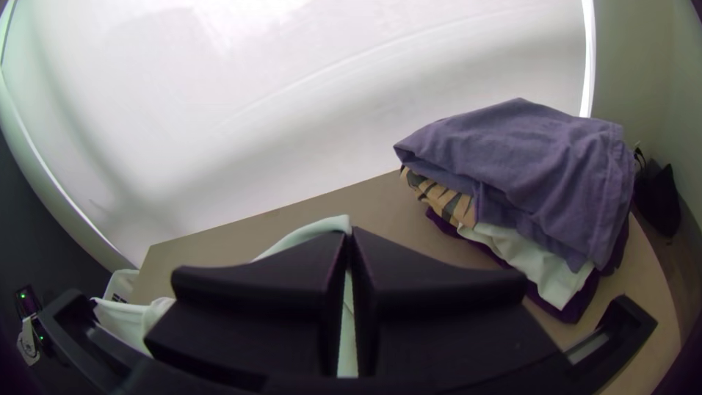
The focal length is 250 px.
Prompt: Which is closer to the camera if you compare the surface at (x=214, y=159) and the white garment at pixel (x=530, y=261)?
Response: white garment at pixel (x=530, y=261)

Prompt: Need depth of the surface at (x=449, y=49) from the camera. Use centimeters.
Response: 37.7

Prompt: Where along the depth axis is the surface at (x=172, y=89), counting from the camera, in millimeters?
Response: 383

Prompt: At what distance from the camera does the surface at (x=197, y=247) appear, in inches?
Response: 22.0

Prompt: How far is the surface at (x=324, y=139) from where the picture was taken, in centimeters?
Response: 49.4

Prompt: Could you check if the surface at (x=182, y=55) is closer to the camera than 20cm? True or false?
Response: false

